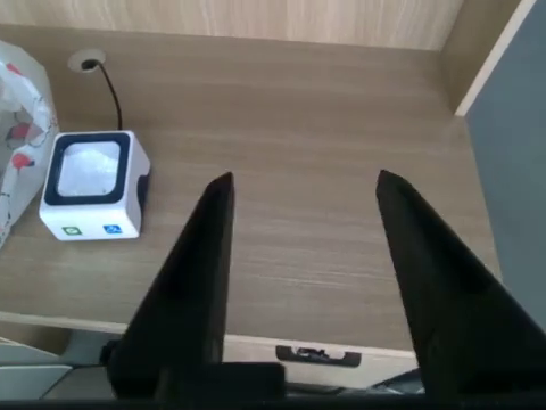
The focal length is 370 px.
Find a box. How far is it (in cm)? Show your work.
Location: (99, 170)
Opposite edges: (95, 132), (95, 239)
Apparent span = 239 - 132 = 107 px
Physical span ~ 12.1 cm
Distance = focal length * physical span / apparent span = 370 * 12.1 / 107 = 41.8 cm
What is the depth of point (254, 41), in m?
0.61
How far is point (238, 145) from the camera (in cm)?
49.8
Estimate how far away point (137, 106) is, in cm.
53.7
